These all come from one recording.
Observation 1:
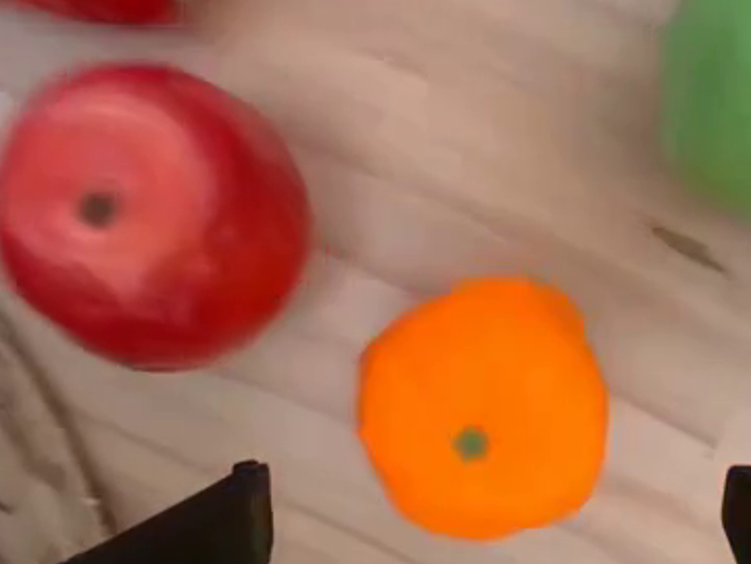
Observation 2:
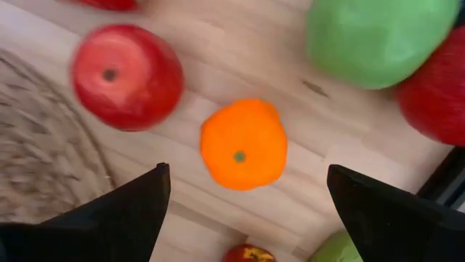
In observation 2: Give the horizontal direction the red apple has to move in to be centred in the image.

right

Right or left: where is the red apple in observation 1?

left

